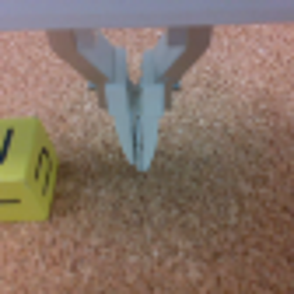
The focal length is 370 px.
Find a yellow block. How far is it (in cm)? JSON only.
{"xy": [19, 169], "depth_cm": 15.0}
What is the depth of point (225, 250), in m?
0.158
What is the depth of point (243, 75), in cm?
22.7
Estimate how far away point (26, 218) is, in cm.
17.2
